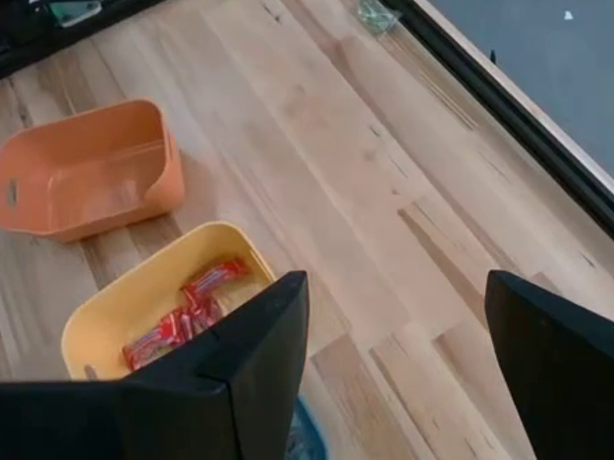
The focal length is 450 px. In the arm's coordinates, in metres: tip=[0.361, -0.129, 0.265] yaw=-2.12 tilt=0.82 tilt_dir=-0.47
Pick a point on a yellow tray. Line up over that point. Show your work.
Yellow tray: pixel (121, 314)
Spot straight below the gripper: (401, 390)
Gap right in the picture ≈ -0.226 m
Gap up in the picture ≈ 0.054 m
Picture right, in the arm's axes = (cos(yaw), sin(yaw)) = (cos(-2.12), sin(-2.12)) = (-0.522, -0.853)
Picture up, in the arm's axes = (-sin(yaw), cos(yaw)) = (0.853, -0.522)
Move = gap right · picture right + gap up · picture up = -0.226 · (-0.522, -0.853) + 0.054 · (0.853, -0.522) = (0.164, 0.165) m
Target = tip + move = (0.361, -0.129) + (0.164, 0.165) = (0.525, 0.036) m
Length of the move = √(0.164² + 0.165²) = 0.233 m
Lined up before moving (within 0.02 m)? 0.233 ≥ 0.02, so no
